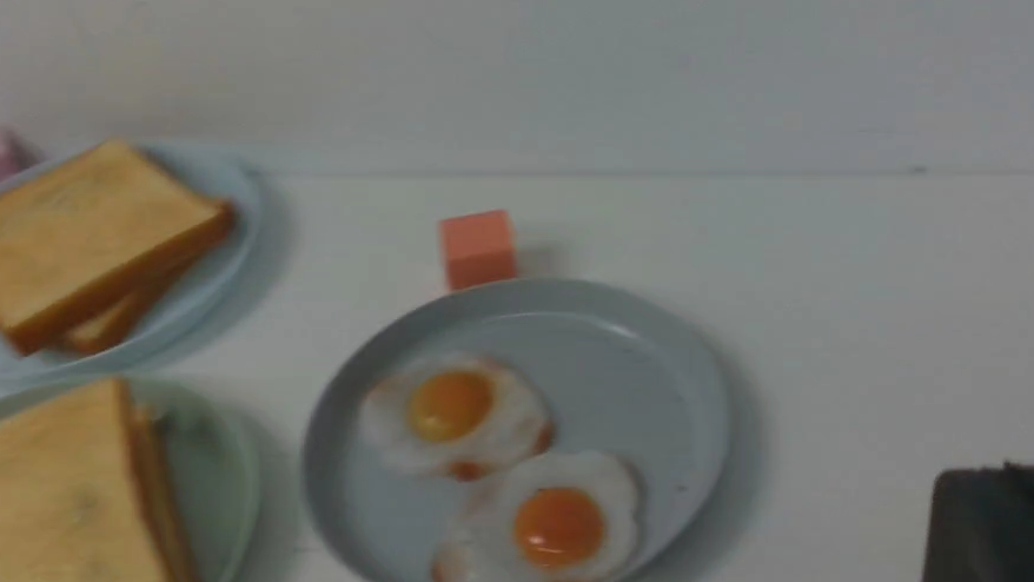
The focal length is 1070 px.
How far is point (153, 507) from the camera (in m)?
0.432
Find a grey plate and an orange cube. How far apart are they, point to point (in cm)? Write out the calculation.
Grey plate: at (617, 364), depth: about 51.6 cm
Orange cube: at (476, 235), depth: about 54.9 cm
Difference in the image plane: about 9.6 cm
Depth difference = 54.9 - 51.6 = 3.3 cm
Distance = sqrt(difference in the image plane^2 + depth difference^2) = sqrt(9.6^2 + 3.3^2) = 10.2 cm
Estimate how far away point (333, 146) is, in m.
0.648
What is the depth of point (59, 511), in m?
0.421
